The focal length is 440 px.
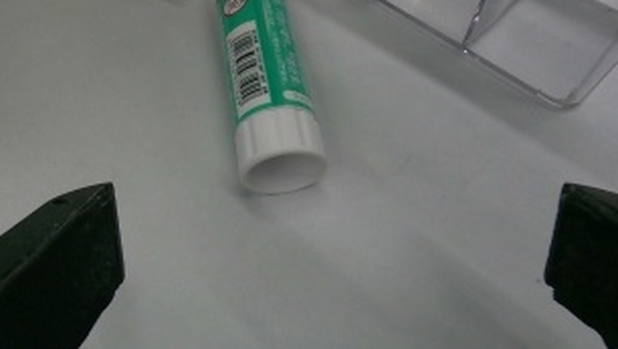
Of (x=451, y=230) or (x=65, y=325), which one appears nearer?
(x=65, y=325)

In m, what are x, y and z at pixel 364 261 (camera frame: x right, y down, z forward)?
(0.016, 0.025, 0.127)

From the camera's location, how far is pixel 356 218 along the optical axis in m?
0.133

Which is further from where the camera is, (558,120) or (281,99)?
(558,120)

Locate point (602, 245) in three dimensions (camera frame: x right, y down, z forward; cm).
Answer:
(5.0, 1.2, 7.6)

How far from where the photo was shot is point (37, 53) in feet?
0.541

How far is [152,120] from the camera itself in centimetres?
15.0

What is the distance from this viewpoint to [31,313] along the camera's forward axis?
5.9 centimetres

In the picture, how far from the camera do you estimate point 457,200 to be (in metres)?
0.136

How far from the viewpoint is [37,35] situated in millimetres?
170

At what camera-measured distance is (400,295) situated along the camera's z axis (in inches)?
4.83

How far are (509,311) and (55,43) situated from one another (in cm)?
18.4

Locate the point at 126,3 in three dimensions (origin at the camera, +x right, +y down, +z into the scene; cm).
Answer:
(-7.6, -7.1, 17.8)

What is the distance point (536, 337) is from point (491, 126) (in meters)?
0.067

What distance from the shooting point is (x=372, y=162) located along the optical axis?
0.142 metres

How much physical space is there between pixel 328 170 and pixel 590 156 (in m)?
0.084

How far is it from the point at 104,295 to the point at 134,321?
0.149 ft

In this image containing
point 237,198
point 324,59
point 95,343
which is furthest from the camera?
point 324,59

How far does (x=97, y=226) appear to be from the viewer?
0.076 meters

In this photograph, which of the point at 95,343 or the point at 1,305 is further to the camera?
the point at 95,343

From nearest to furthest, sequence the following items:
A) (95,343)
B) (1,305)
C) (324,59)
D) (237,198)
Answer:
(1,305) < (95,343) < (237,198) < (324,59)

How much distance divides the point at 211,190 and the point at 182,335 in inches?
1.71

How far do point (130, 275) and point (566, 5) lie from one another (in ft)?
0.617
